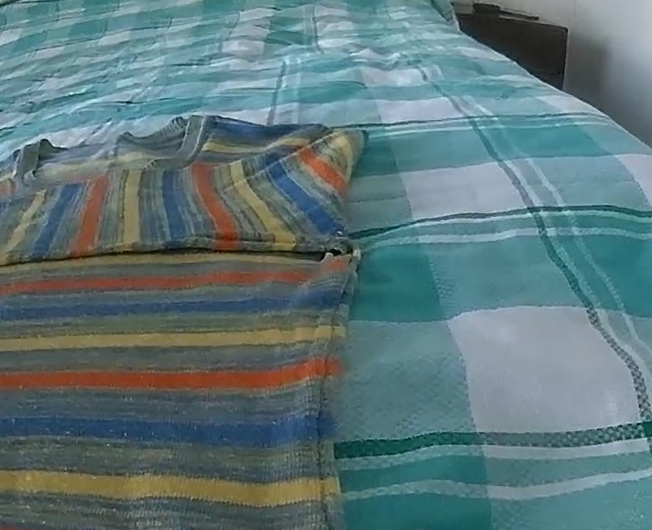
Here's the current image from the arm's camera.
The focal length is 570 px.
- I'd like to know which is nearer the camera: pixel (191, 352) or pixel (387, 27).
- pixel (191, 352)
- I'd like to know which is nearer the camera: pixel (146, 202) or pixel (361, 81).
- pixel (146, 202)
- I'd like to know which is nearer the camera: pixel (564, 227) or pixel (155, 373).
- pixel (155, 373)
